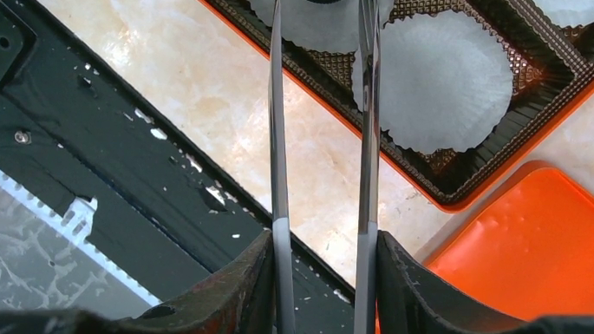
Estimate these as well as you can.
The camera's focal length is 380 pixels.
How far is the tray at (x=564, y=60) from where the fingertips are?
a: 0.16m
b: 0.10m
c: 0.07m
a: 0.16m
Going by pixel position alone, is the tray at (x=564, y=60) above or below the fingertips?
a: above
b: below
a: above
